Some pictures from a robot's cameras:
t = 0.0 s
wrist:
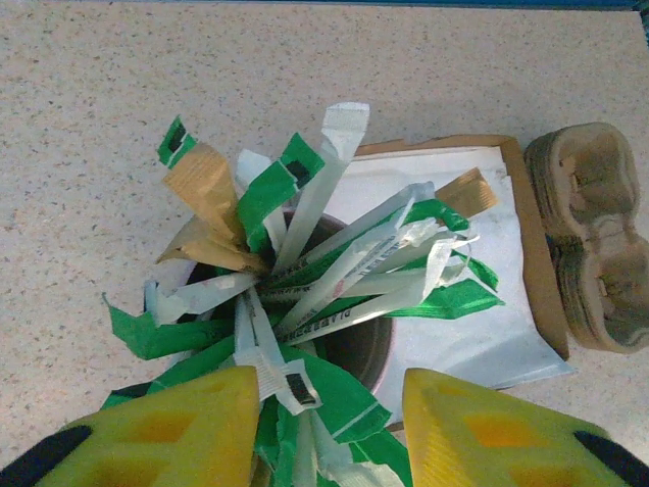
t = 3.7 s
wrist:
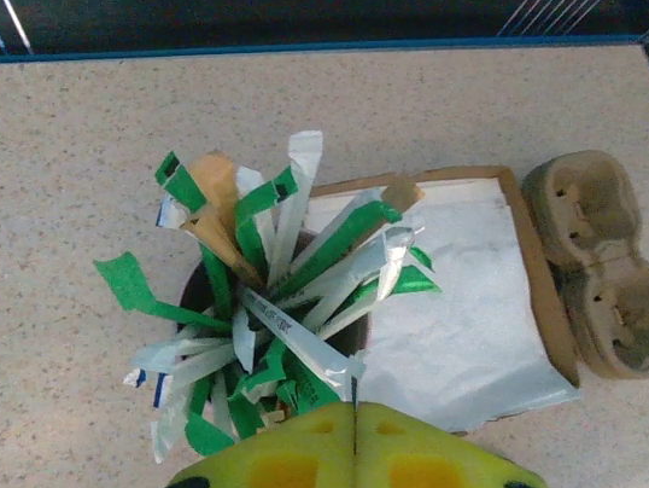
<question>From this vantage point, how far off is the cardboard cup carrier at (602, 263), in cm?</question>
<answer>About 41.8 centimetres</answer>
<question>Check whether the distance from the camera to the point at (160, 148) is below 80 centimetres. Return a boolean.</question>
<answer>True</answer>
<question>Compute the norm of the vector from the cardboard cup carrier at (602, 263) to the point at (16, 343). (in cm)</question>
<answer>About 48.7 centimetres</answer>
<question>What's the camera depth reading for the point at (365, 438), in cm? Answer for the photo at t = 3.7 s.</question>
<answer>About 7.4 centimetres</answer>
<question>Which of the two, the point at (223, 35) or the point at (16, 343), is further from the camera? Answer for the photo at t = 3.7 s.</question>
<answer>The point at (223, 35)</answer>
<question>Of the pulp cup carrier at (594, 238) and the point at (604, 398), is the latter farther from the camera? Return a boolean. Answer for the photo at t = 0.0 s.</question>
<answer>True</answer>
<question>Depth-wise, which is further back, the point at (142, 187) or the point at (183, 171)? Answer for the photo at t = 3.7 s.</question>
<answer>The point at (142, 187)</answer>
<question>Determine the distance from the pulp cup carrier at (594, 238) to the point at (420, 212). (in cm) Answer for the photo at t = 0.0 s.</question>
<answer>About 31.6 centimetres</answer>
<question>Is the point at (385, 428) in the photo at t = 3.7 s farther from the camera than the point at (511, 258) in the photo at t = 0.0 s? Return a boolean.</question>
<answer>False</answer>
